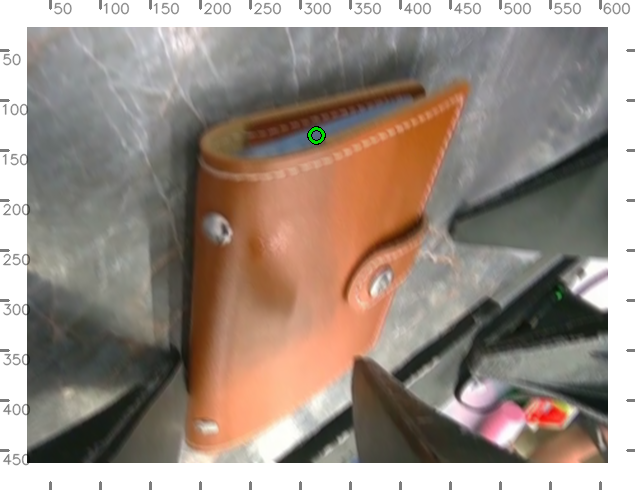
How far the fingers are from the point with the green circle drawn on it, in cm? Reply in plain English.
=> The point with the green circle drawn on it is located 6.4 cm from the end effector's fingertips.
